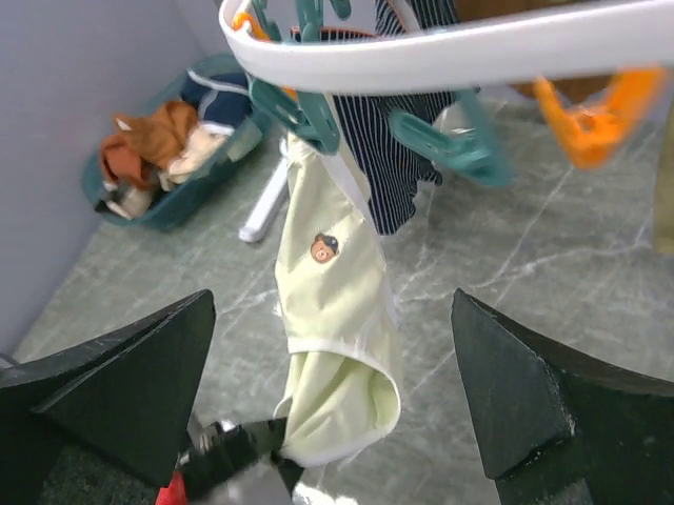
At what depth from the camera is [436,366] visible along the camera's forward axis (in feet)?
1.727

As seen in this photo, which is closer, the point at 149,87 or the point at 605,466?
the point at 605,466

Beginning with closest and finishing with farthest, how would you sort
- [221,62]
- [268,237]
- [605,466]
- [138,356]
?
[605,466]
[138,356]
[268,237]
[221,62]

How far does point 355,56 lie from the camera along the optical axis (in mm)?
135

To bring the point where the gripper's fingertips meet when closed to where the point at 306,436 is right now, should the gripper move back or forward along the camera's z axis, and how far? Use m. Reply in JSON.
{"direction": "forward", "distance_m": 0.103}

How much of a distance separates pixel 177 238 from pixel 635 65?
717 mm

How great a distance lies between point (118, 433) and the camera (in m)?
0.088

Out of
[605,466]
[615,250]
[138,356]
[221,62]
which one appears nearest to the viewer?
[605,466]

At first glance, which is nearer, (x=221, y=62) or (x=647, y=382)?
(x=647, y=382)

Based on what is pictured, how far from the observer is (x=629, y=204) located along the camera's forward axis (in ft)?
1.798

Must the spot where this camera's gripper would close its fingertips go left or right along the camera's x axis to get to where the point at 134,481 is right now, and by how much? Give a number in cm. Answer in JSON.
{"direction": "left", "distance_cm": 4.3}

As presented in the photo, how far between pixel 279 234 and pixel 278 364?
208 millimetres

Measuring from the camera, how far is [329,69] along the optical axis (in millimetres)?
143

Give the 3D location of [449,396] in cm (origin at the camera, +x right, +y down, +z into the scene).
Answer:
(12.9, 18.0, 50.8)

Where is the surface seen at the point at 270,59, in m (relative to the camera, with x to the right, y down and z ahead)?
(-0.029, -0.073, 0.158)

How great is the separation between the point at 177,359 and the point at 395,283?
48.5 cm

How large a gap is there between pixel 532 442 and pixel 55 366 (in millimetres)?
96

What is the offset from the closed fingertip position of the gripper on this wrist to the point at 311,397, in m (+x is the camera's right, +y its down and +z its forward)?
(-0.016, 0.076, 0.118)

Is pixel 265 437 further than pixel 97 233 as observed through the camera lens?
No

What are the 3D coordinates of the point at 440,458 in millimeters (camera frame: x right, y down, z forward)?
(113, 244, 483)

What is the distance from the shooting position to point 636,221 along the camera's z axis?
21.13 inches

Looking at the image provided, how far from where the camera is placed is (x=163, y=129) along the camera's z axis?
699mm

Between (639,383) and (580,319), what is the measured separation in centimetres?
50.2

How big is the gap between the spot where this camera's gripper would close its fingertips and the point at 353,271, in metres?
0.154

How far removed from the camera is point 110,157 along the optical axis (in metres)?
0.663

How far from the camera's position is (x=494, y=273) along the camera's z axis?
21.90 inches

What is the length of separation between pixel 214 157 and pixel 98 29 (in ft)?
1.028
